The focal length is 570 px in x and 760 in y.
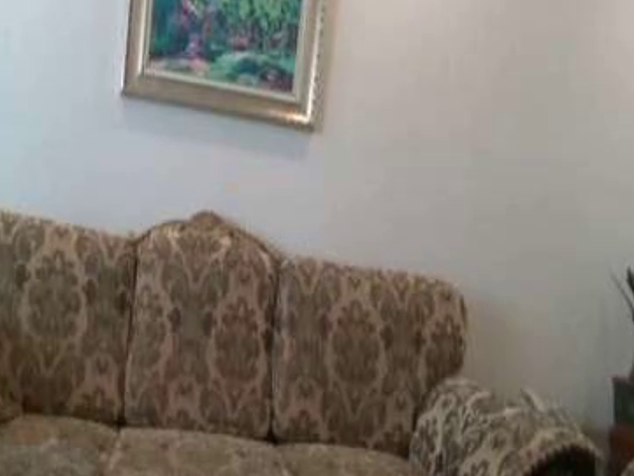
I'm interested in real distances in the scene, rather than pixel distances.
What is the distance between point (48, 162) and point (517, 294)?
6.805 feet

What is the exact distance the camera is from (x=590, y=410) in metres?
2.771

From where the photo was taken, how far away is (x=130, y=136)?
2.294 metres

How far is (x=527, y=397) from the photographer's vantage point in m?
2.429

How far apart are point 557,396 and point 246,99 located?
1738 mm

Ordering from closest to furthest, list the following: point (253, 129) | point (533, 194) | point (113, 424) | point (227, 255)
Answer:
point (113, 424) → point (227, 255) → point (253, 129) → point (533, 194)

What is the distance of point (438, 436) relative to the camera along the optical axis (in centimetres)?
203.5

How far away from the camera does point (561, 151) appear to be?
2.764m

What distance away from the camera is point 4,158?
2159 millimetres

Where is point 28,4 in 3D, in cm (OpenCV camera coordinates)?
(-113.0, -69.0, 218.8)

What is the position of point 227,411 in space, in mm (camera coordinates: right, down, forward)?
(-326, 469, 2017)

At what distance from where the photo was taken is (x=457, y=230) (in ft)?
8.655

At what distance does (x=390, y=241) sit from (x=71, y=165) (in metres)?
1.364

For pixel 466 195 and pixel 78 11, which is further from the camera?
pixel 466 195

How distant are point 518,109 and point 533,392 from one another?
3.129 feet

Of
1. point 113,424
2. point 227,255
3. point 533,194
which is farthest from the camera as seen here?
point 533,194

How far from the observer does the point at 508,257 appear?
269.6 cm

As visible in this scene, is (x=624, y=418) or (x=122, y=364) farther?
(x=624, y=418)

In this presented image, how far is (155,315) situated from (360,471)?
0.831 m

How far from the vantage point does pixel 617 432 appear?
2.619 meters

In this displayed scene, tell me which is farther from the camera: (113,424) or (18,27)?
(18,27)

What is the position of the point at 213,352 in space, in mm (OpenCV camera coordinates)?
(-380, 310, 2043)

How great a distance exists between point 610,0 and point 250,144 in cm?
170.2
